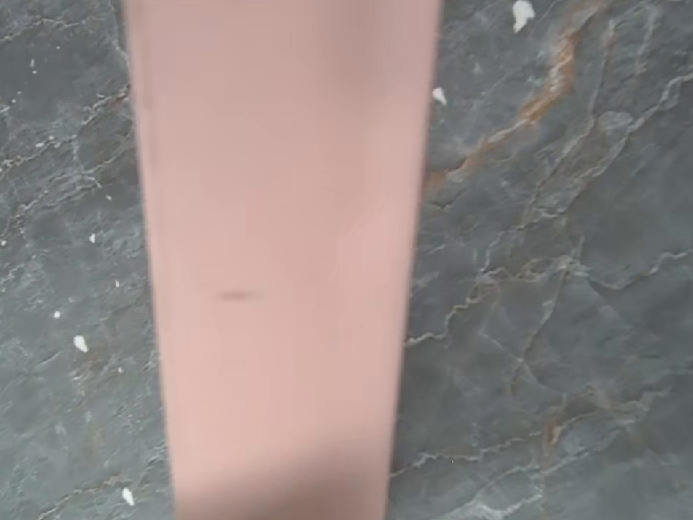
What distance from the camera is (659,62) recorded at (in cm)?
19.2

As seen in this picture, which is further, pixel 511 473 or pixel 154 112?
pixel 511 473

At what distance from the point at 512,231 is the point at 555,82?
0.05 metres

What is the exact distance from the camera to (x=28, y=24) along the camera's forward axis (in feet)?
0.67

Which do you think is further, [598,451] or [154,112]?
[598,451]

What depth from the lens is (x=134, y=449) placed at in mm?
167

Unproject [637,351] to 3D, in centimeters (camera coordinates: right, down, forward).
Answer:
(9.5, 3.0, 17.3)

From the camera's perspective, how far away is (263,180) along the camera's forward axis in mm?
44

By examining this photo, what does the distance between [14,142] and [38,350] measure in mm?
82

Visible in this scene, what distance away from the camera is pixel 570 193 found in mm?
183

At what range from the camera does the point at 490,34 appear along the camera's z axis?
19.5 cm

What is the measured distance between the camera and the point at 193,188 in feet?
0.14

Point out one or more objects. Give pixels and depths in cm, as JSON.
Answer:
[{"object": "pink power strip", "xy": [283, 190], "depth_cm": 4.5}]

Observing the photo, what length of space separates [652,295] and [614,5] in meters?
0.10

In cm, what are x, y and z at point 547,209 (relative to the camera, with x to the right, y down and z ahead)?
(6.8, -1.5, 18.2)

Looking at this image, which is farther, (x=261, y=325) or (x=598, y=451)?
(x=598, y=451)

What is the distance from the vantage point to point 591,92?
190 millimetres

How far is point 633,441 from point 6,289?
235mm
